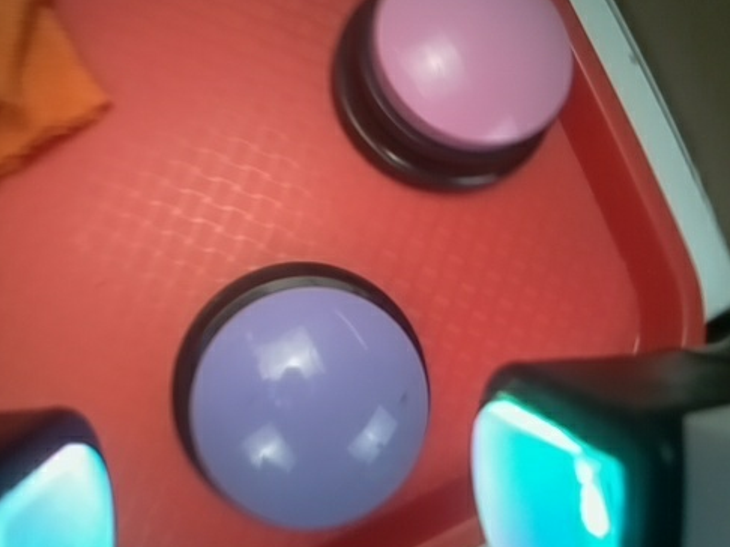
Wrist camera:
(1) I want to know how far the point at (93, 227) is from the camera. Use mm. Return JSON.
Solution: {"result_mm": 168}
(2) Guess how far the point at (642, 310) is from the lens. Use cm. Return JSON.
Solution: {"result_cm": 21.2}
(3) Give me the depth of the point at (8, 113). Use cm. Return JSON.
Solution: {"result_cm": 15.2}
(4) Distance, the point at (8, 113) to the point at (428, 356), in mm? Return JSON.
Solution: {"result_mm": 175}
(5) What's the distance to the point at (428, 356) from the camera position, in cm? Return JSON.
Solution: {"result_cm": 19.1}
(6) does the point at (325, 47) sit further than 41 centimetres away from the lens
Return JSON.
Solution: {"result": false}
